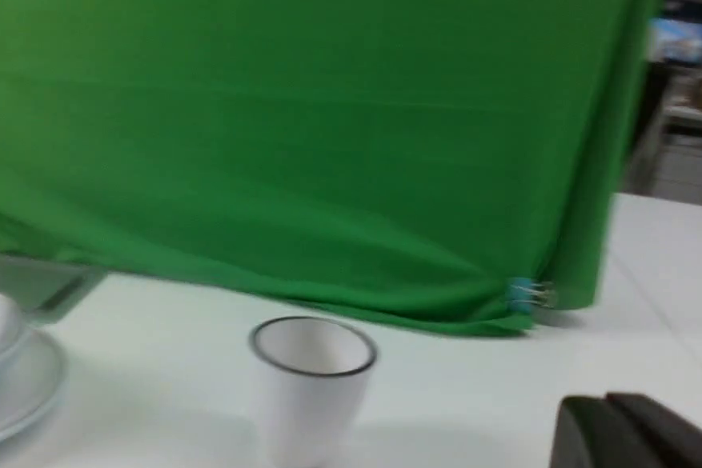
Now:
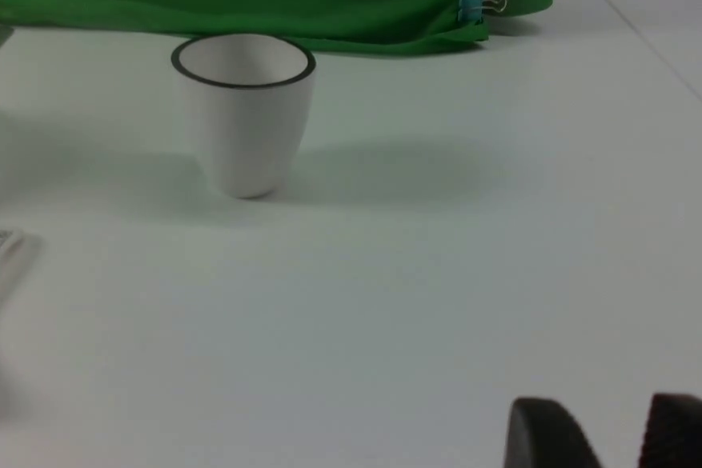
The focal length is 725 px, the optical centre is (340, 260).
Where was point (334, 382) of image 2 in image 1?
out of view
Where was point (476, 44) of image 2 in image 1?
[523, 332]
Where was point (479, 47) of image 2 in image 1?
[525, 335]
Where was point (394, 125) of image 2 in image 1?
[441, 408]
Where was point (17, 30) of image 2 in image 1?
[111, 274]
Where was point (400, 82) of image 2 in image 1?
[449, 362]
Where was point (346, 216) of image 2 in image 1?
out of view
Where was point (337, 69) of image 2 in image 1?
[392, 343]
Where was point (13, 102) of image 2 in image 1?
[94, 347]
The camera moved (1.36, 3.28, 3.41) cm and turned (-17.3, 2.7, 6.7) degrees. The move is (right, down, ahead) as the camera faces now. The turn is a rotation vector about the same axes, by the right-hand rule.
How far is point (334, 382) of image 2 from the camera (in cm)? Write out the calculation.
Same point in image 1: out of view, so can't triangulate
Depth ≈ 31.5 cm
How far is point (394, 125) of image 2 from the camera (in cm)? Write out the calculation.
Same point in image 1: (441, 408)
Lens distortion: small
Without the rotation = (441, 408) rotated by (17.3, -2.7, -6.7) degrees = (409, 177)
Disparity in y = 177 - 125 = 52 px
Pixels from centre = 177 - 260 = -83 px
Depth = (focal length × move down - pixels from centre × move ahead) / disparity = (725 × 3.28 - (-83) × 3.41) / 52 = (2378 - (-283.03)) / 52 = 2661.03 / 52 = 51.2 cm
